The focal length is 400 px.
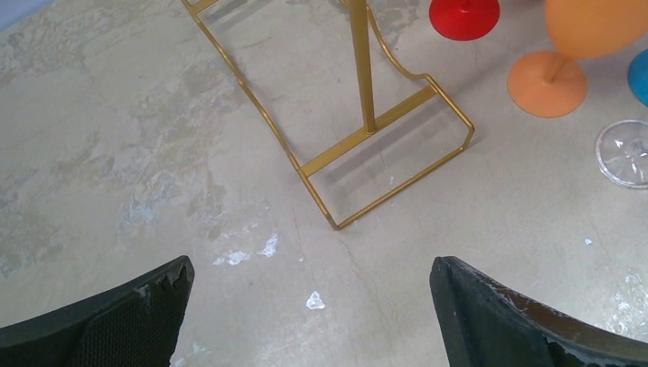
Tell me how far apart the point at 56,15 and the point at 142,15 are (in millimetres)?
129

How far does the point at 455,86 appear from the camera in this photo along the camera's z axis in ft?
1.329

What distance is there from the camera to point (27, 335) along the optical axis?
7.7 centimetres

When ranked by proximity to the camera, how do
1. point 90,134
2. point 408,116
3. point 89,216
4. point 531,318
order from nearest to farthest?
point 531,318, point 408,116, point 89,216, point 90,134

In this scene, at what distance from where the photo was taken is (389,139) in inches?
15.77

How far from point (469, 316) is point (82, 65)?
0.552 m

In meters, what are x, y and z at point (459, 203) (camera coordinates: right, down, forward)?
(0.129, 0.019, 0.369)

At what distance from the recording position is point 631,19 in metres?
0.242

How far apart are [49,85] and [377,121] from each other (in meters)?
0.422

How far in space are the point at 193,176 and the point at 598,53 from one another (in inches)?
15.04

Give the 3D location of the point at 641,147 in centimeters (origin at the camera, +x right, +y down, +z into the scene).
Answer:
(29.6, -3.4, 35.2)

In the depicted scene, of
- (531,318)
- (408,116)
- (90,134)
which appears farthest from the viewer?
(90,134)

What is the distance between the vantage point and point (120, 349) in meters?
0.099

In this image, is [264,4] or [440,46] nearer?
[440,46]

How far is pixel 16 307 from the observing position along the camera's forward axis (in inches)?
16.61

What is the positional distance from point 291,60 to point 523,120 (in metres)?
0.256

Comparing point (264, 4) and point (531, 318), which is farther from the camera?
point (264, 4)

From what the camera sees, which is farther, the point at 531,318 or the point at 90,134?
the point at 90,134

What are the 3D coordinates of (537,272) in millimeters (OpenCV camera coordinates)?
(190, 79, 338)

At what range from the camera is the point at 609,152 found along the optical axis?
35.6cm

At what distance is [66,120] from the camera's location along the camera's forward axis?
19.05 inches

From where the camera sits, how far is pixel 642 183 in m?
0.343

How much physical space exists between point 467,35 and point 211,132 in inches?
11.68
